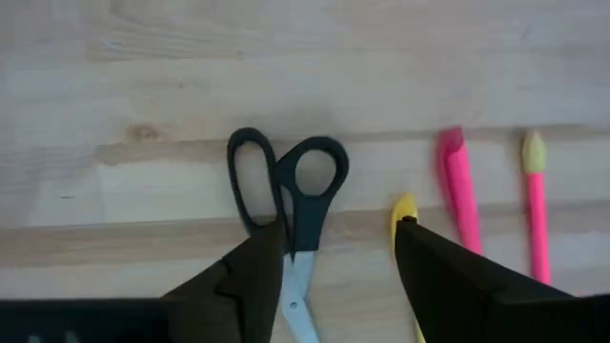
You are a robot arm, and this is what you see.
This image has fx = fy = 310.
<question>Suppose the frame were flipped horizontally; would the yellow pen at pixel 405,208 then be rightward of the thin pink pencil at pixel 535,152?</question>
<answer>Yes.</answer>
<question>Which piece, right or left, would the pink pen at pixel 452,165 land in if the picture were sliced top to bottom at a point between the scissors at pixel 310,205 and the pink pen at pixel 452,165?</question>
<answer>Right.</answer>
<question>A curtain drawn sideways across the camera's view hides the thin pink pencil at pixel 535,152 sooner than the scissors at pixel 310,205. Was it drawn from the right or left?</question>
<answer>Right.</answer>
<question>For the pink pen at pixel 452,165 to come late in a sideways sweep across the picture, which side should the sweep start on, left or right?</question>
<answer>Left.</answer>
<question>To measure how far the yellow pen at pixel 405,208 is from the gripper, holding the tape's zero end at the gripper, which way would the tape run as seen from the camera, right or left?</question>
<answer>Right.</answer>
